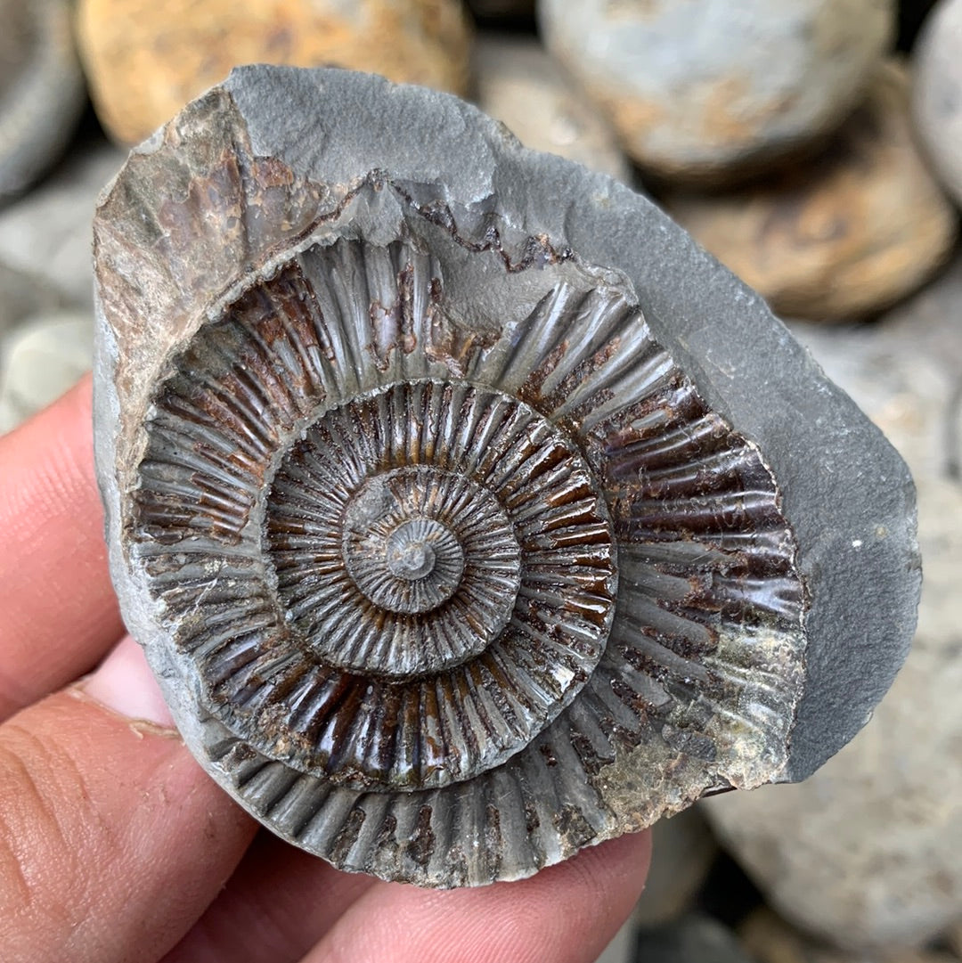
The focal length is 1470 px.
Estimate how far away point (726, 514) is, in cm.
12.8
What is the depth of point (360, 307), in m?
0.125
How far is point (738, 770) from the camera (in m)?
0.131
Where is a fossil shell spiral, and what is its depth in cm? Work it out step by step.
Position in the image: (470, 489)
Opposite edges: (118, 183), (805, 772)
Size in the image = sqrt((805 - 118)^2 + (772 - 183)^2) = 905 px
Physical size ≈ 7.9 cm
Depth = focal length * physical size / size in the image = 1470 * 7.9 / 905 = 12.8 cm
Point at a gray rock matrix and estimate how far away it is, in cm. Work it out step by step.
Position in the image: (678, 315)
Opposite edges: (146, 142), (915, 558)
Size in the image = sqrt((915 - 146)^2 + (558 - 142)^2) = 874 px
Physical size ≈ 8.0 cm
Depth = focal length * physical size / size in the image = 1470 * 8.0 / 874 = 13.5 cm
